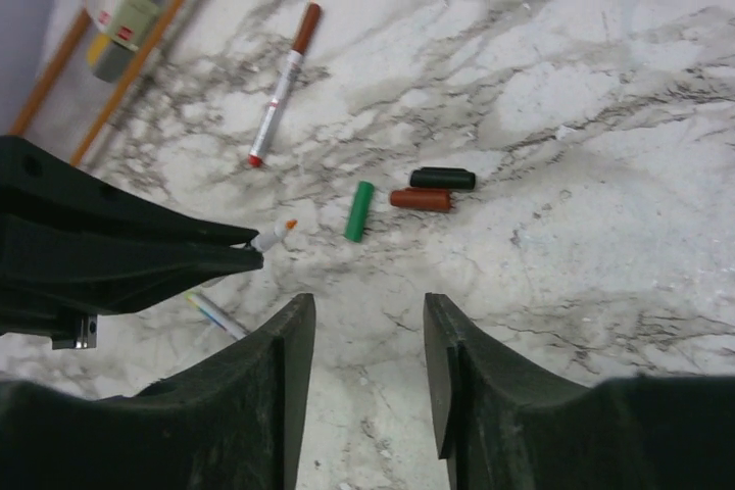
**Scanning the photo from top to bottom, do you reach the brown cap located at (428, 199) after the white-grey pen located at (284, 97)?**
Yes.

**Which way, left or right in the camera's view, would the brown cap located at (428, 199) move if kicked on the side turned away from the white-grey pen located at (284, 97)?**
Left.

**Turning the picture a quarter turn counterclockwise, is the white-grey pen located at (284, 97) then above or below the brown cap located at (428, 199)?**
Below.

